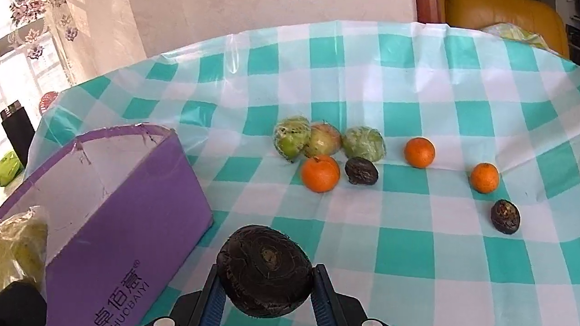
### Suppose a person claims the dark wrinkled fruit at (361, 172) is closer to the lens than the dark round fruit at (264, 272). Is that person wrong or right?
wrong

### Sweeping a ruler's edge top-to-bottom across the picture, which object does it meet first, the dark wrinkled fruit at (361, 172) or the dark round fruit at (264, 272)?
the dark wrinkled fruit

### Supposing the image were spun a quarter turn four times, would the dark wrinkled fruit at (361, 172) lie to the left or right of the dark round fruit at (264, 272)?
right

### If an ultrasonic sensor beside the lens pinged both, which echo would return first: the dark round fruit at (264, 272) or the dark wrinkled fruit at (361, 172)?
the dark round fruit

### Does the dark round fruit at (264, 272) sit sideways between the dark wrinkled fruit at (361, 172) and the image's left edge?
yes

